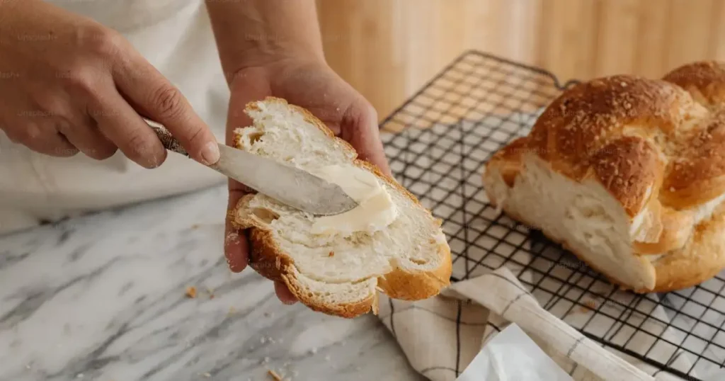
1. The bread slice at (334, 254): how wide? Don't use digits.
nine centimetres
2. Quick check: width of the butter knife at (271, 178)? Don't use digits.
two centimetres
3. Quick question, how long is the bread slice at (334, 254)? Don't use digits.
fourteen centimetres
